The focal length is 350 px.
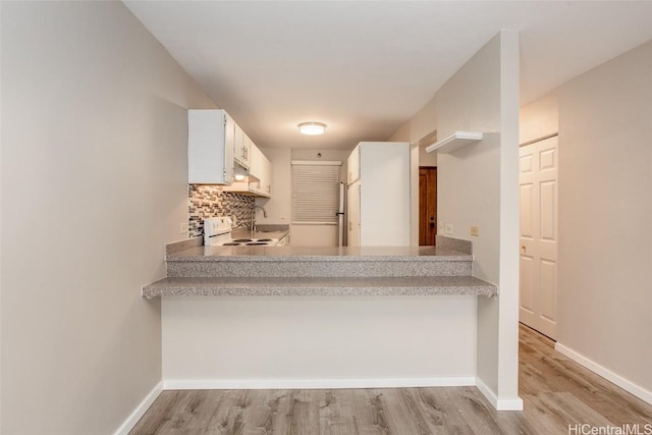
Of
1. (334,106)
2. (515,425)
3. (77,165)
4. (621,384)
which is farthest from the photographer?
(334,106)

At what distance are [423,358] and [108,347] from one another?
2.03 metres

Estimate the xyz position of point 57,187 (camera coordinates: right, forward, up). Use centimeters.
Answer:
(-110, 142, 12)

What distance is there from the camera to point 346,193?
5828 mm

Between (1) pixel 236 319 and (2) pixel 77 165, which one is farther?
(1) pixel 236 319

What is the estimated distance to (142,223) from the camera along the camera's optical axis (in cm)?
211

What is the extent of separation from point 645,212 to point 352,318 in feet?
7.06

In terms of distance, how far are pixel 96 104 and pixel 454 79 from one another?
8.34 feet

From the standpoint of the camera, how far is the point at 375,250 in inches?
113

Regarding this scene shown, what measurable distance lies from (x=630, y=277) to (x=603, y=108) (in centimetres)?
131

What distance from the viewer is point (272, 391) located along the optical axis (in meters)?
2.46

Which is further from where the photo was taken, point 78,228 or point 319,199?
point 319,199

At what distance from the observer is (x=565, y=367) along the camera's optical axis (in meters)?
2.85

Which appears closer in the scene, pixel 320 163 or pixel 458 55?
pixel 458 55

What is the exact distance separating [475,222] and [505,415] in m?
1.25

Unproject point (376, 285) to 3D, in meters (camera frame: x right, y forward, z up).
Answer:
(0.32, 2.18, -0.43)

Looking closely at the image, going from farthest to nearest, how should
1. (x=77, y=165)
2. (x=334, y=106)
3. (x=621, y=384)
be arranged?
1. (x=334, y=106)
2. (x=621, y=384)
3. (x=77, y=165)

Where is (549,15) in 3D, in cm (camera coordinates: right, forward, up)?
(130, 201, 117)

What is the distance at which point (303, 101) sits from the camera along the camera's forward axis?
3484mm

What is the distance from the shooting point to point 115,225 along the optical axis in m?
1.83

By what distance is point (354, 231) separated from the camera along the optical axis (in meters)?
4.51

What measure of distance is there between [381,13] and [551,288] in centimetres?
309

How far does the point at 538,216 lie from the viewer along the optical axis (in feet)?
12.0
